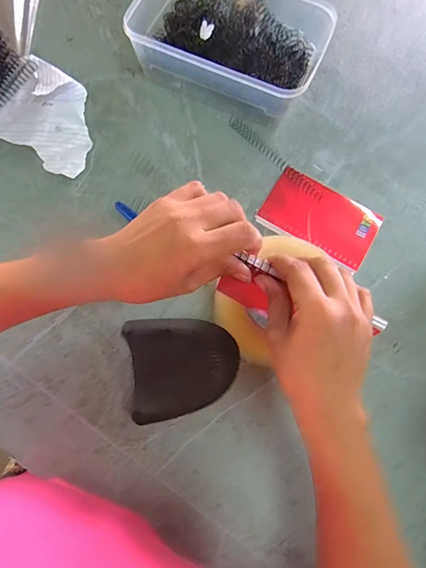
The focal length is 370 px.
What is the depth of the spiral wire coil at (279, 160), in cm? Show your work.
Endpoints: (229, 120), (322, 197)
True size: about 14.8 cm
Size in pixels = sqrt((322 - 229)^2 + (197 - 120)^2) = 121 px
Depth = focal length * true size / size in pixels = 370 * 14.8 / 121 = 45.3 cm
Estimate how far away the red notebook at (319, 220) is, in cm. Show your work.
Endpoints: (269, 192), (370, 247)
True size: about 13.4 cm
Size in pixels = sqrt((370 - 269)^2 + (247 - 192)^2) = 115 px
Depth = focal length * true size / size in pixels = 370 * 13.4 / 115 = 43.1 cm
